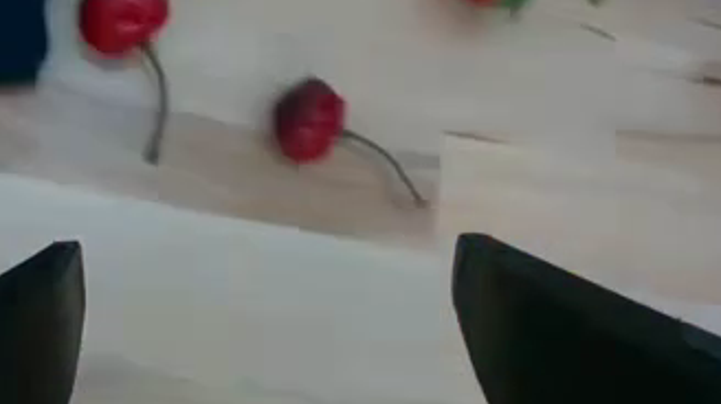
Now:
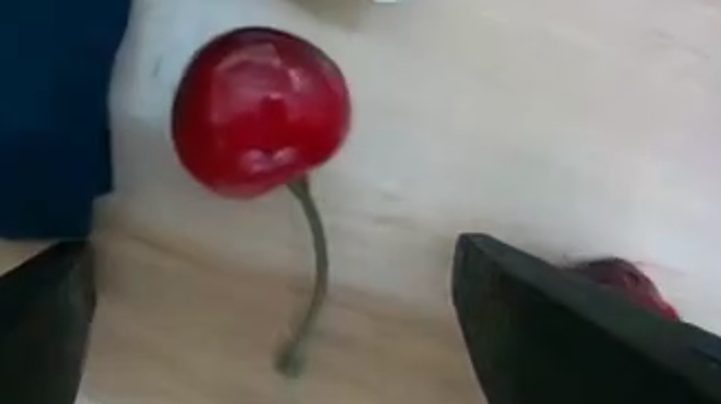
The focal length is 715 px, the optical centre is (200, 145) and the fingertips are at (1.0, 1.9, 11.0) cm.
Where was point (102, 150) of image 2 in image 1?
[43, 26]
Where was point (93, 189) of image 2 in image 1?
[36, 51]
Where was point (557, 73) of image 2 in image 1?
out of view
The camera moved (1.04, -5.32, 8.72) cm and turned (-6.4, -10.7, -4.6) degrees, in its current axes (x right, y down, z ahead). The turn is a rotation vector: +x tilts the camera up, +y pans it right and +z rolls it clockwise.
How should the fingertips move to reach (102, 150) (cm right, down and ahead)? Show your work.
Match in image 1: (43, 26)
Lens distortion: small
With the camera's turn undone = (43, 26) rotated by (6.4, 10.7, 4.6) degrees = (190, -62)
Parallax in y = -62 - 150 = -212 px
Pixels from centre = -62 - 145 = -207 px
Depth = (focal length * move down - pixels from centre * move ahead) / parallax = (715 * (-5.32) - (-207) * 8.72) / (-212) = (-3803.8 - (-1805.04)) / (-212) = -1998.76 / (-212) = 9.4 cm
Right of the camera = (x - centre x) * depth / focal length = (102 - 200) * 9.4 / 715 = -1.3 cm
Down from the camera = (y - centre y) * depth / focal length = (150 - 145) * 9.4 / 715 = 0.1 cm
From the fingertips = (right, down, depth) - fingertips = (-1.3, 0.1, 9.4) - (1.0, 1.9, 11.0) = (-2.3, -1.8, -1.6) cm
If I closed now, would that point be between the fingertips? no
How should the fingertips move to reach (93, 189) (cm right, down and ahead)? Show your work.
Match in image 1: (36, 51)
Lens distortion: small
With the camera's turn undone = (36, 51) rotated by (6.4, 10.7, 4.6) degrees = (181, -36)
Parallax in y = -36 - 189 = -225 px
Pixels from centre = -36 - 145 = -181 px
Depth = (focal length * move down - pixels from centre * move ahead) / parallax = (715 * (-5.32) - (-181) * 8.72) / (-225) = (-3803.8 - (-1578.32)) / (-225) = -2225.48 / (-225) = 9.9 cm
Right of the camera = (x - centre x) * depth / focal length = (93 - 200) * 9.9 / 715 = -1.5 cm
Down from the camera = (y - centre y) * depth / focal length = (189 - 145) * 9.9 / 715 = 0.6 cm
From the fingertips = (right, down, depth) - fingertips = (-1.5, 0.6, 9.9) - (1.0, 1.9, 11.0) = (-2.5, -1.3, -1.1) cm
If I closed now, would that point be between the fingertips? maybe
